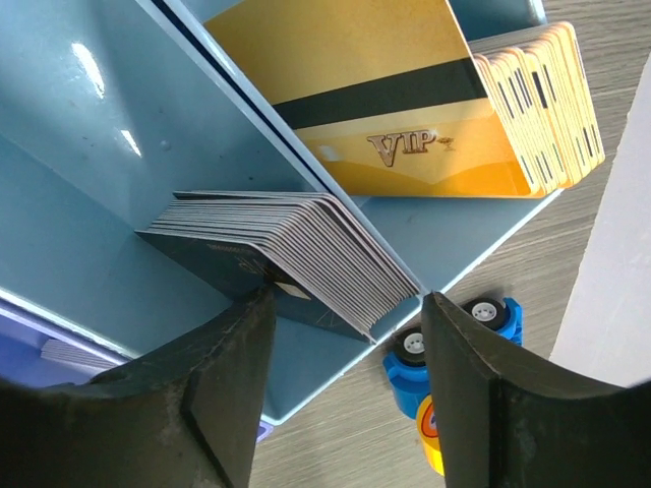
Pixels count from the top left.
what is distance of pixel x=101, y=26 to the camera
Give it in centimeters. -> Approximately 14.4 cm.
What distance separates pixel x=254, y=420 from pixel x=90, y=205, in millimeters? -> Roughly 98 mm.
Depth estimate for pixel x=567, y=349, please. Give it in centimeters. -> 35.5 cm.
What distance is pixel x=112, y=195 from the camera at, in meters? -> 0.170 m or so.
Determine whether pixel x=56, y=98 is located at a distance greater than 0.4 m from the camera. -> No
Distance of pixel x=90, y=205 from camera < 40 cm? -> Yes
